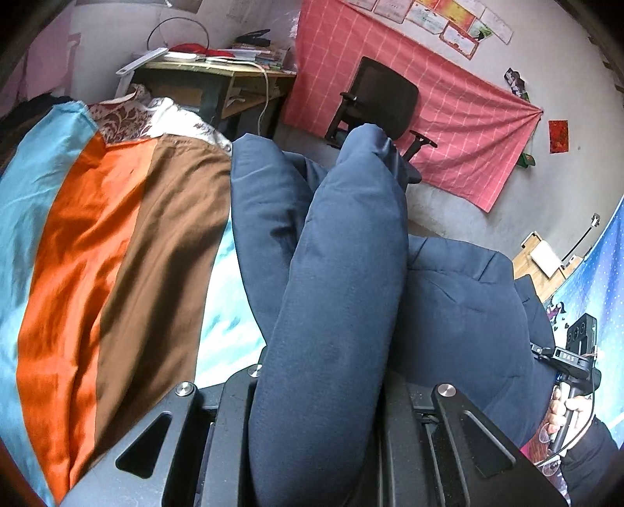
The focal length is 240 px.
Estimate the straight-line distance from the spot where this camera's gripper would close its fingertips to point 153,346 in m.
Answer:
0.220

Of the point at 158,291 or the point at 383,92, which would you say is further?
the point at 383,92

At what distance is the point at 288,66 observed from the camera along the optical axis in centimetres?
110.2

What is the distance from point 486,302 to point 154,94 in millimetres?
801

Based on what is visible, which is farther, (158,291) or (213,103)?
(213,103)

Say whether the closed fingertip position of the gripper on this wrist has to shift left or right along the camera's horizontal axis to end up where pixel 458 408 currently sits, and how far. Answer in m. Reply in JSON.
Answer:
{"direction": "right", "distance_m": 0.045}

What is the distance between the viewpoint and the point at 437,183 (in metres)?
1.620

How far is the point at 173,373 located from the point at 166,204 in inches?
8.97

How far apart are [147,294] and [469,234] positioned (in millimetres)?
2364

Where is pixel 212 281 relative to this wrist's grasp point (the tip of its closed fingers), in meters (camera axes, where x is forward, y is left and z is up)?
(0.148, 0.125, 0.012)

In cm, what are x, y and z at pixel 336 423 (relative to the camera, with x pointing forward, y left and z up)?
(5.4, -0.6, -4.3)

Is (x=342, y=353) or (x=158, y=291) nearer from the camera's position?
(x=342, y=353)

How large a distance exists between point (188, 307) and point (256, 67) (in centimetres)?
76.8

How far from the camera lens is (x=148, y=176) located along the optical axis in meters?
0.301

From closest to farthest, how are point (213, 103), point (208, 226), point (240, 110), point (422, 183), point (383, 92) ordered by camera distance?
point (208, 226)
point (213, 103)
point (240, 110)
point (383, 92)
point (422, 183)

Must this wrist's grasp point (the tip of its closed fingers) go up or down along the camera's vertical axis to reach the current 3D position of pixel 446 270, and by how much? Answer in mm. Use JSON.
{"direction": "up", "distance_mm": 29}

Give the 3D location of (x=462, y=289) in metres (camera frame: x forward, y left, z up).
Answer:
(0.148, -0.108, -0.019)

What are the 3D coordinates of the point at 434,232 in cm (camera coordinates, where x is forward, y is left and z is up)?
(194.2, -108.8, 27.3)

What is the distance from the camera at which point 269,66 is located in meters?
0.871

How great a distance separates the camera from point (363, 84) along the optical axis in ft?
3.461

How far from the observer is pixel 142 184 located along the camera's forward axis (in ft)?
0.963

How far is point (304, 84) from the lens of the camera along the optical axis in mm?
1199

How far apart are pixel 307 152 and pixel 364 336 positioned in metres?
1.759

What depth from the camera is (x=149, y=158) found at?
0.312m

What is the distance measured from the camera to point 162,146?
325mm

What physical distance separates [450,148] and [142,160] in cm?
182.1

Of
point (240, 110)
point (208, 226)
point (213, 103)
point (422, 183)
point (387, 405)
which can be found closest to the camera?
point (387, 405)
